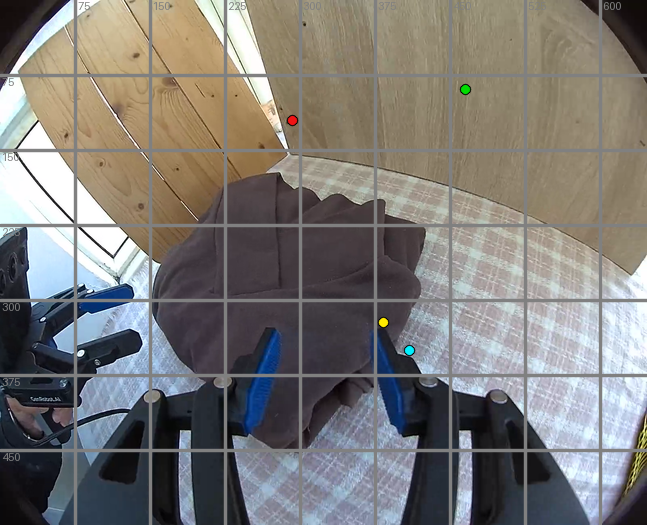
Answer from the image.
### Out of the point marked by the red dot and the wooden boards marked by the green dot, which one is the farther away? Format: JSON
{"result": "point marked by the red dot"}

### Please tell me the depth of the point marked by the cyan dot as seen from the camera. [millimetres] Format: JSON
{"result_mm": 179}

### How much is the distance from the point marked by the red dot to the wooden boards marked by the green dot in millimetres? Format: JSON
{"result_mm": 252}

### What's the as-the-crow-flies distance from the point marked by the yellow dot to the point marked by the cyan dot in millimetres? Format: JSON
{"result_mm": 39}

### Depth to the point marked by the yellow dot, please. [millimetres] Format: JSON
{"result_mm": 165}

